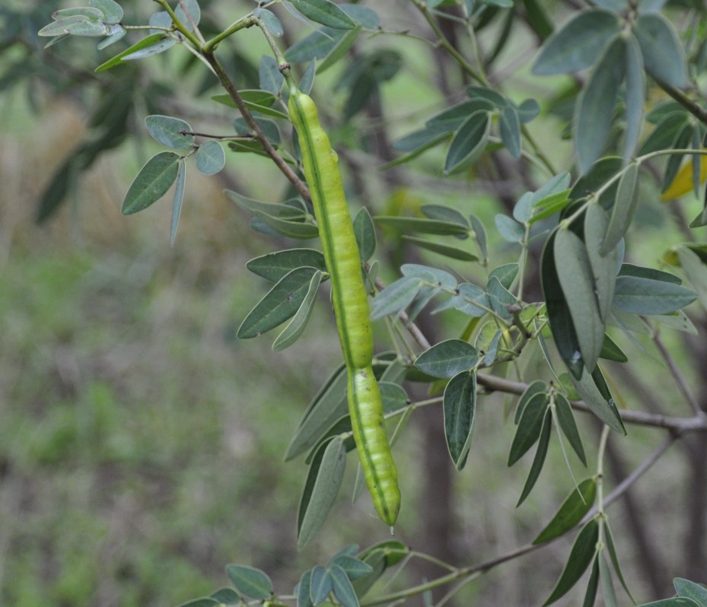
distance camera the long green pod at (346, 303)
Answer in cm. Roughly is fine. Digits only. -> 37
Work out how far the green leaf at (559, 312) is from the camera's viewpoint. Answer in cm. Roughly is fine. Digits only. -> 34
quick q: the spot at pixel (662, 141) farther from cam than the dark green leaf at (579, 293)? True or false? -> True.
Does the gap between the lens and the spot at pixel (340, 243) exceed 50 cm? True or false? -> False.
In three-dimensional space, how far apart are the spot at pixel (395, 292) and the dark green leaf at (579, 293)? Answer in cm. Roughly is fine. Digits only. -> 6
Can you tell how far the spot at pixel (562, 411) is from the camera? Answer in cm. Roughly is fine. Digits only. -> 42
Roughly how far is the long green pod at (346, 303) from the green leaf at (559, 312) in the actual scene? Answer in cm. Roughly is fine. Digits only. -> 7
